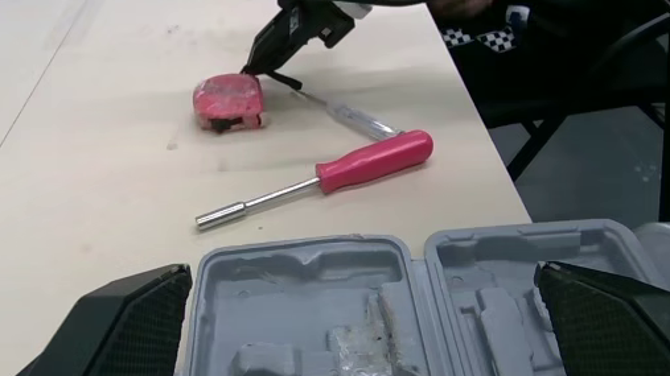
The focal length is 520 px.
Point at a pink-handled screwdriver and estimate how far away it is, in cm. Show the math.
Position in the image: (407, 149)
Opposite edges: (197, 223), (431, 141)
Apparent size = sqrt((431 - 197)**2 + (223 - 141)**2) = 248 px
Real size ~ 17.2 cm
Distance from the camera = focal length * real size / apparent size = 520 * 17.2 / 248 = 36.1 cm
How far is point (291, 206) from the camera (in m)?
0.358
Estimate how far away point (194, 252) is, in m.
0.335
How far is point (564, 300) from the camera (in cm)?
9.3
